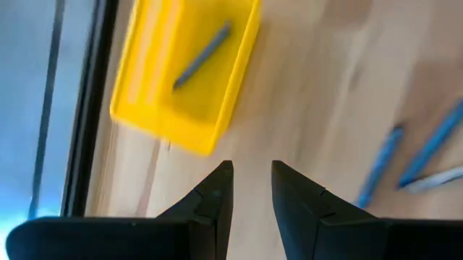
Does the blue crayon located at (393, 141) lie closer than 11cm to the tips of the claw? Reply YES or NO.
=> NO
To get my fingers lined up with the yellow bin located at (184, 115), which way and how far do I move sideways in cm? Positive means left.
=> 6.4
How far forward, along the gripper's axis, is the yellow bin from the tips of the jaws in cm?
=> 15.2
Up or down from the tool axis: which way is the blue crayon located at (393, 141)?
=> down
